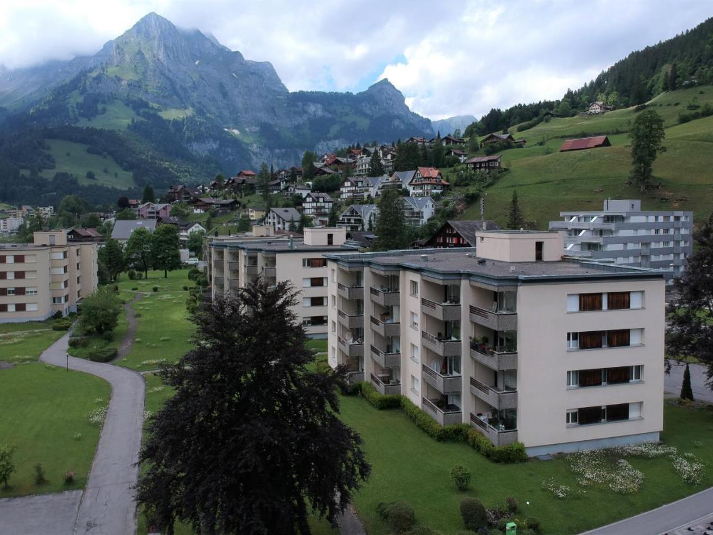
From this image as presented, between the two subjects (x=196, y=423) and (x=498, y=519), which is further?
(x=498, y=519)

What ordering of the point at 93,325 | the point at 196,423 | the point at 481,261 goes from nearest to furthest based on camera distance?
1. the point at 196,423
2. the point at 481,261
3. the point at 93,325

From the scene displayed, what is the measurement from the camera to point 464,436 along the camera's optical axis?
3041cm

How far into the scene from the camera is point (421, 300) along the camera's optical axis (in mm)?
34217

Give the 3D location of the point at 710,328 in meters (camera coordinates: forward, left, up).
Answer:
(33.28, -21.32, -3.71)

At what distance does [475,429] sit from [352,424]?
7.63m

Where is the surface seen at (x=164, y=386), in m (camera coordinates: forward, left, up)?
(40.80, 14.36, -8.93)

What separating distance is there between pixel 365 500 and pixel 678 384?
99.4 feet

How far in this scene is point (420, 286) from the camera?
34.3m

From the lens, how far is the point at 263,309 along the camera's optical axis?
1950 centimetres

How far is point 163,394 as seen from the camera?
39.2m

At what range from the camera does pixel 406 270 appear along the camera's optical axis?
120ft

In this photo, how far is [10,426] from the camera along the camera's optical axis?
3307 centimetres

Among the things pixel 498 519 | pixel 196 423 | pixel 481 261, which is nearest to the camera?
pixel 196 423

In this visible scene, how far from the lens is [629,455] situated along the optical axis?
28484mm

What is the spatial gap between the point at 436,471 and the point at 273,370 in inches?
495

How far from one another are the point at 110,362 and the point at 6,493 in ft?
83.8

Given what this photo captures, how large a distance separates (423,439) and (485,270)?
10.4m

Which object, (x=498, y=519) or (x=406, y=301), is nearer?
(x=498, y=519)

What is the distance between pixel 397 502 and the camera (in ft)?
72.6

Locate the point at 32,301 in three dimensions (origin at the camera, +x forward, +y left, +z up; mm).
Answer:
(68111, 40645, -4266)

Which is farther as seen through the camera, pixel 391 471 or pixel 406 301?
pixel 406 301

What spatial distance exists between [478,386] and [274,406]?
14.8 metres
